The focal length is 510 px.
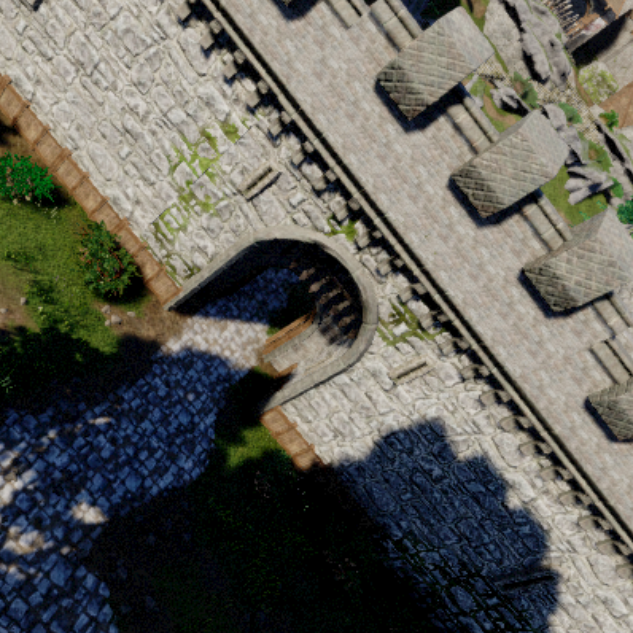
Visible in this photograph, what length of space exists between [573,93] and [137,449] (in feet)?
161

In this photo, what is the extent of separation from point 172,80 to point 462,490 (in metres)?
15.8

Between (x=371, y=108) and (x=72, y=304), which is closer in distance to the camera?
(x=371, y=108)

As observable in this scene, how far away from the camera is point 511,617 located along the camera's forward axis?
19.8m

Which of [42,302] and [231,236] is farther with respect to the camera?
[231,236]

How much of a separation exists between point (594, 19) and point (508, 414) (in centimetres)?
4738

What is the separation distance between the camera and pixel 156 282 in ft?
56.6

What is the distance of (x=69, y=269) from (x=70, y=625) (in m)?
9.34

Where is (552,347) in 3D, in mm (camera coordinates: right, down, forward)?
(6127, 711, 14113)

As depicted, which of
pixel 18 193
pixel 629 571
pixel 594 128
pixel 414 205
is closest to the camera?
pixel 414 205

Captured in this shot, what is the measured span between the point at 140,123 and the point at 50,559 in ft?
39.0

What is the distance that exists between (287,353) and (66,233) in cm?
935

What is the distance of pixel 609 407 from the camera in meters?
14.1

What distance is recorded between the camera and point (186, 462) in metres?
15.5

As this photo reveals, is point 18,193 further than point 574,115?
No

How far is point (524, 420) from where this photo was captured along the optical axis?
15572 mm

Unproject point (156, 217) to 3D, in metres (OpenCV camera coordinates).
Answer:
(-5.33, -3.35, 16.25)

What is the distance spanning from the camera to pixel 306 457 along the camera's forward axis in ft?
62.2

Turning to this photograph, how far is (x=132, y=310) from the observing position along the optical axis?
16451mm

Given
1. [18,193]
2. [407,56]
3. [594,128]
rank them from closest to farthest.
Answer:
[407,56]
[18,193]
[594,128]

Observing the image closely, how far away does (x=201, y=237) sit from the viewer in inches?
634

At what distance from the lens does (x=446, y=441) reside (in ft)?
56.1

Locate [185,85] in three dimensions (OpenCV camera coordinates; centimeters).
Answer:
(-382, -676, 1392)
